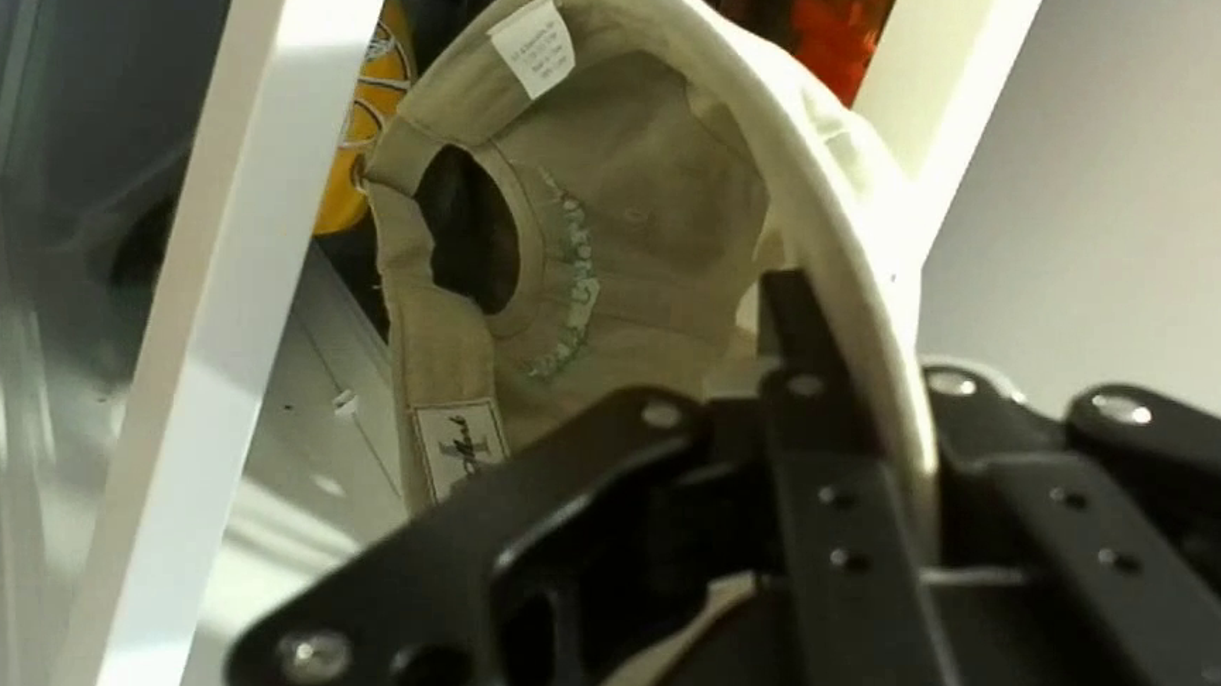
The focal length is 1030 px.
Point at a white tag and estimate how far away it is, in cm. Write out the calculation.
Position in the image: (532, 45)
Opposite edges: (516, 10), (564, 78)
Apparent size = √((564 - 516)² + (78 - 10)²) = 83 px
Real size ≈ 1.5 cm
Depth = focal length · real size / apparent size = 1030 · 1.5 / 83 = 18.6 cm
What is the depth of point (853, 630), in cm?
7.7
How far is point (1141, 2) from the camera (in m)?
0.528
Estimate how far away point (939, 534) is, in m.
0.111
